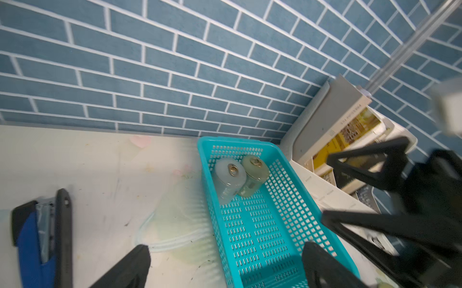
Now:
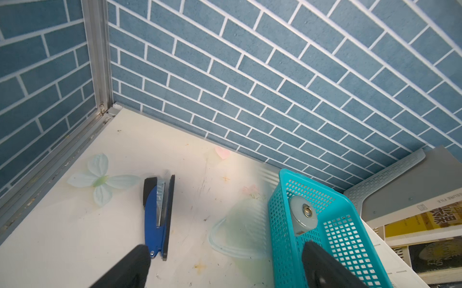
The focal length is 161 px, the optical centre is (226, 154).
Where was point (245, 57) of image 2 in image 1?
[111, 11]
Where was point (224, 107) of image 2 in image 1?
[119, 86]
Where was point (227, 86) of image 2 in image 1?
[110, 58]
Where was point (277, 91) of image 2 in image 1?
[174, 51]
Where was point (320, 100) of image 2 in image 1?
[225, 52]
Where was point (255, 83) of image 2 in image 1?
[143, 46]
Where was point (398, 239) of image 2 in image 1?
[324, 166]
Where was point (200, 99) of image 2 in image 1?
[83, 83]
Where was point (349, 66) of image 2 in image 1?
[239, 5]
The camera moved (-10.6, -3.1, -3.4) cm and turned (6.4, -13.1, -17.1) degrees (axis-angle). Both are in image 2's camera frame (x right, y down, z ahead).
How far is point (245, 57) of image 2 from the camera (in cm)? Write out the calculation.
Same point in image 1: (111, 11)
Lens distortion: small, but non-square pixels can throw off triangulation
Depth ≈ 39.3 cm
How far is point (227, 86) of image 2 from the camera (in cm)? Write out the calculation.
Same point in image 1: (110, 58)
Lens distortion: small, but non-square pixels can throw off triangulation
Depth ≈ 44.4 cm
